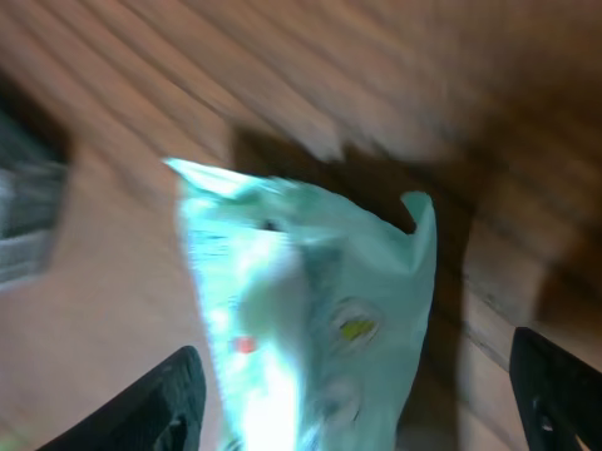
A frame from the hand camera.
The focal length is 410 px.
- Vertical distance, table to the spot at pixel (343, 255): 2.5 centimetres
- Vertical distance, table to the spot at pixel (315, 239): 3.0 centimetres
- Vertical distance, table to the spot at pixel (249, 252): 3.5 centimetres
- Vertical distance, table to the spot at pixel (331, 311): 3.1 centimetres
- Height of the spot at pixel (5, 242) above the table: 2.0 centimetres
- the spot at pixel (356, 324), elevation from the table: 2.6 centimetres
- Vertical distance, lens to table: 10.5 centimetres
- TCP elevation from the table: 2.9 centimetres
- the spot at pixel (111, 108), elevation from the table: 0.0 centimetres
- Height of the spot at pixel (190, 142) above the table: 0.0 centimetres
